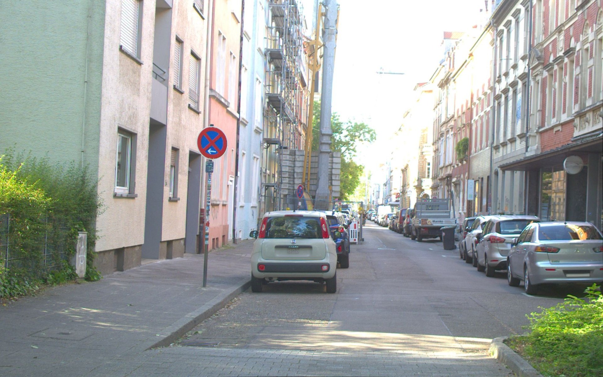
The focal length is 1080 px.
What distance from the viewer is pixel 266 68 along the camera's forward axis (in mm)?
46127

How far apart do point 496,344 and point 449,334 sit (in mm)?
894

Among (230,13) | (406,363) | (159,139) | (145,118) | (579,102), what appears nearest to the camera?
(406,363)

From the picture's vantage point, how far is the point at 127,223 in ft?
68.0

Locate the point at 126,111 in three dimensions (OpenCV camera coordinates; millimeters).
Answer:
(-3252, -1372, 20272)

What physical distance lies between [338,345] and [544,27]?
35.4 meters

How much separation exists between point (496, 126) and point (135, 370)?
183 ft

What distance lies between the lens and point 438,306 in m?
17.8

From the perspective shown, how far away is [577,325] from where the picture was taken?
11.1 metres

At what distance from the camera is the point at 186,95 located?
27.2 m

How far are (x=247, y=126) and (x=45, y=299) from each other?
26.1 m

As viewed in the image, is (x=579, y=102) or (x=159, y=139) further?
(x=579, y=102)

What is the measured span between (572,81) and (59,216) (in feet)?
91.8

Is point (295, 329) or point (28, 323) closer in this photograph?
point (28, 323)

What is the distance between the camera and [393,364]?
1084cm

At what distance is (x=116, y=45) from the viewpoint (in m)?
19.3

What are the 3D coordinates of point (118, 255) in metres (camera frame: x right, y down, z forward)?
(-3.41, 1.32, 20.26)

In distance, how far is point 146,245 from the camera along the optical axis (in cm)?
2273

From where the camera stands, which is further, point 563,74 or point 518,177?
point 518,177

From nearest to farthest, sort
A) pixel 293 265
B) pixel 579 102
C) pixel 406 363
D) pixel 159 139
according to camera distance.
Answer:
pixel 406 363 < pixel 293 265 < pixel 159 139 < pixel 579 102

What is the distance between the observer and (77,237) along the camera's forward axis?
17.6 m

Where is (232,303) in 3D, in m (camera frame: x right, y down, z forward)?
(-1.07, 1.88, 17.14)

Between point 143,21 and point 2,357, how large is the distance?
13334mm
